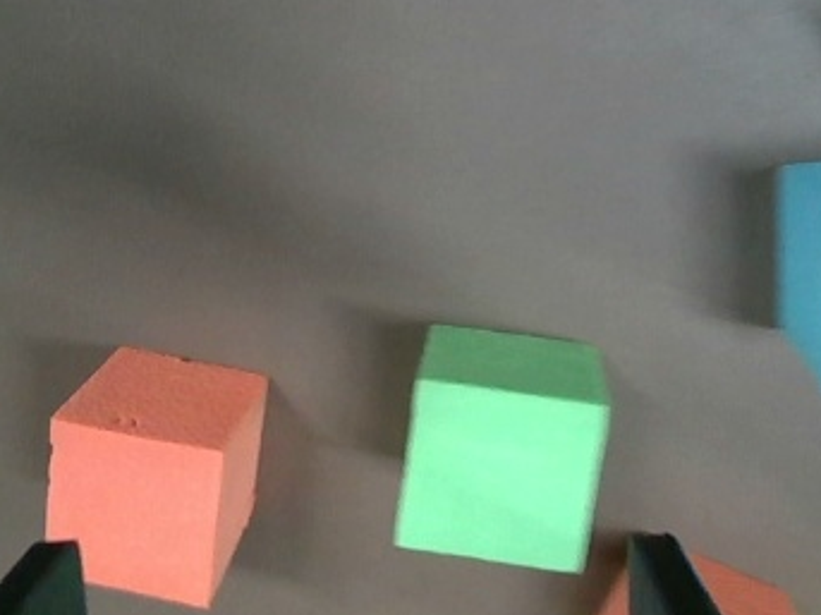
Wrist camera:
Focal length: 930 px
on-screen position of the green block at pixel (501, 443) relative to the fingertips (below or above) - above
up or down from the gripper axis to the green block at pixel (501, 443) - down
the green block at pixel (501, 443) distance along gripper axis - 11.7 cm
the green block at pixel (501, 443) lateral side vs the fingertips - right
